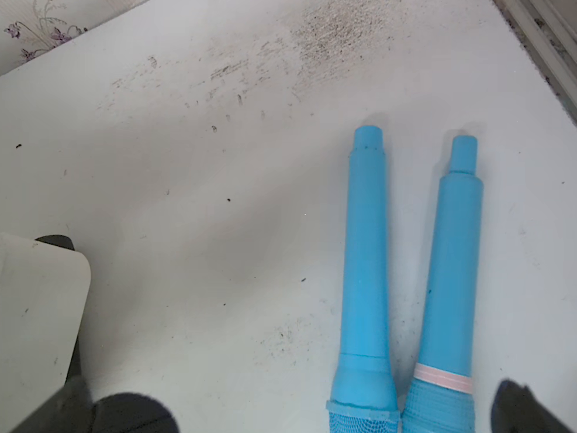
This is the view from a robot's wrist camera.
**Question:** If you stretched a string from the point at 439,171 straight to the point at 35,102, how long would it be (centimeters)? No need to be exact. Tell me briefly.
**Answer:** The 3D distance between the point at 439,171 and the point at 35,102 comes to 49 cm.

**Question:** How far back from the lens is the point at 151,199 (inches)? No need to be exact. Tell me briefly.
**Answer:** Relative to the camera, the point at 151,199 sits at a depth of 16 in.

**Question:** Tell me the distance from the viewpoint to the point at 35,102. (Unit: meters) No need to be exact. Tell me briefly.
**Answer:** Along the camera's viewing axis, the point at 35,102 is 0.49 m out.

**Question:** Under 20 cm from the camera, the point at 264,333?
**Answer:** No

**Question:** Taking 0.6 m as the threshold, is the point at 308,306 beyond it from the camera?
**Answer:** No

